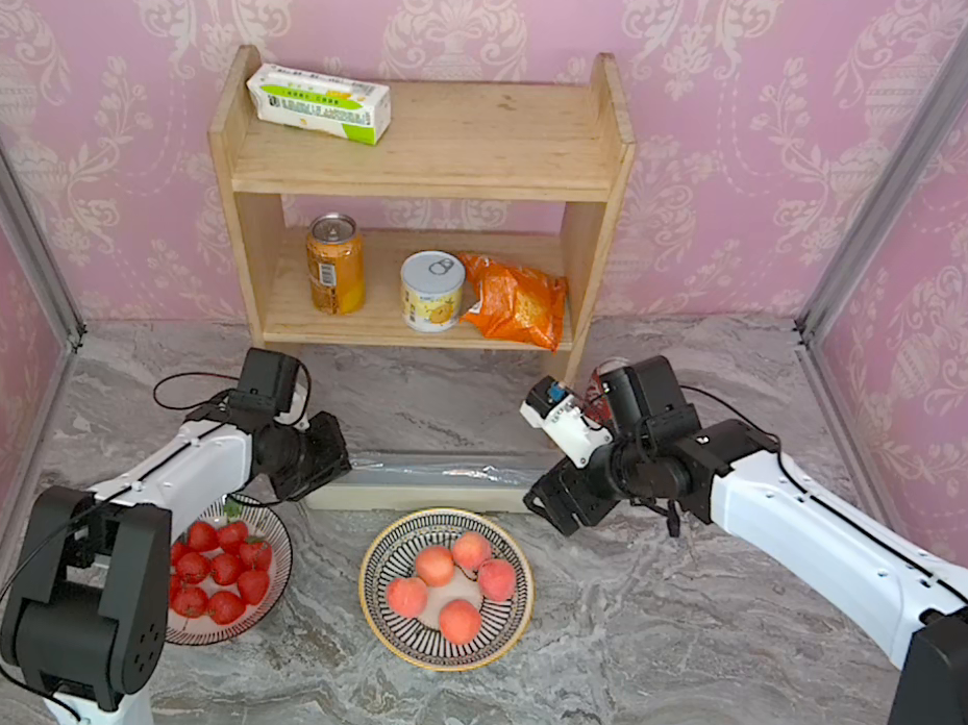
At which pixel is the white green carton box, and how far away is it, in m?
(311, 99), 0.781 m
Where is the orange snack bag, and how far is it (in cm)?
(529, 306), 88.6 cm
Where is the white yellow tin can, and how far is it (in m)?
(430, 280), 0.903 m
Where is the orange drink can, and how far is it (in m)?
(334, 244), 0.866 m
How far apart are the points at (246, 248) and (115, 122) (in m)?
0.33
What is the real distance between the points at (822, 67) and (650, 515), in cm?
58.9
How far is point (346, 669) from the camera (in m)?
0.89
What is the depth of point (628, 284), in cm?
120.0
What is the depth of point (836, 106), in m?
0.97
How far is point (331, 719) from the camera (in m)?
0.85
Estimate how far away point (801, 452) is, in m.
1.08
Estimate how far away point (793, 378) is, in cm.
116.2
